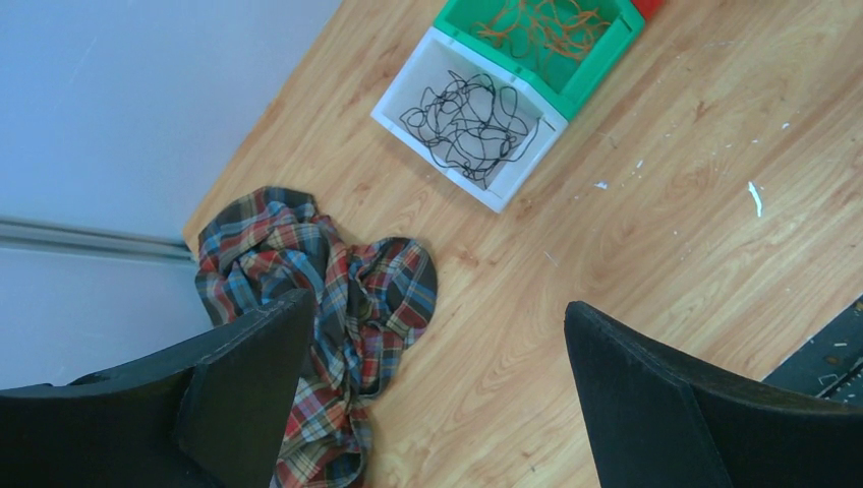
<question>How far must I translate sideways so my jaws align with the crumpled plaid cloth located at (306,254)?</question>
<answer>left: 171 mm</answer>
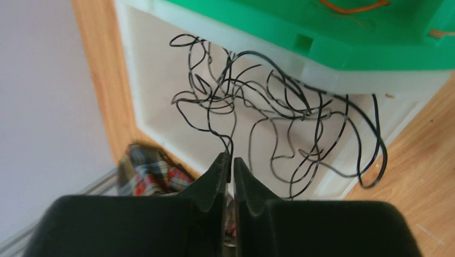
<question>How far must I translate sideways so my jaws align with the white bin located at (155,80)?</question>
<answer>left: 62 mm</answer>
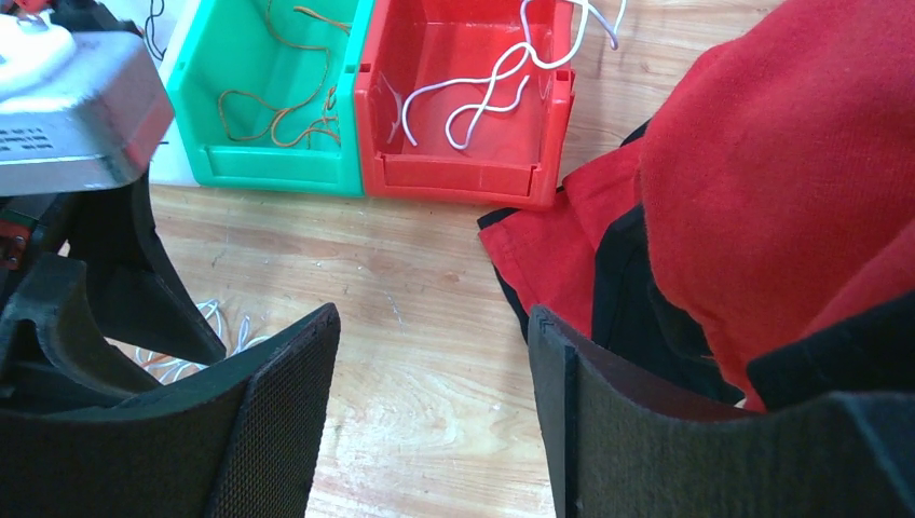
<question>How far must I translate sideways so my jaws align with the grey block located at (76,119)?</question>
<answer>left: 82 mm</answer>
